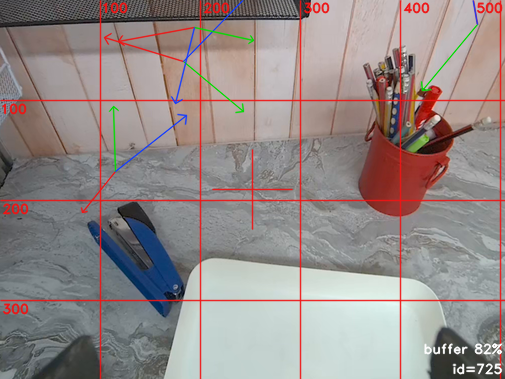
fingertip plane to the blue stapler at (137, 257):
244 millimeters
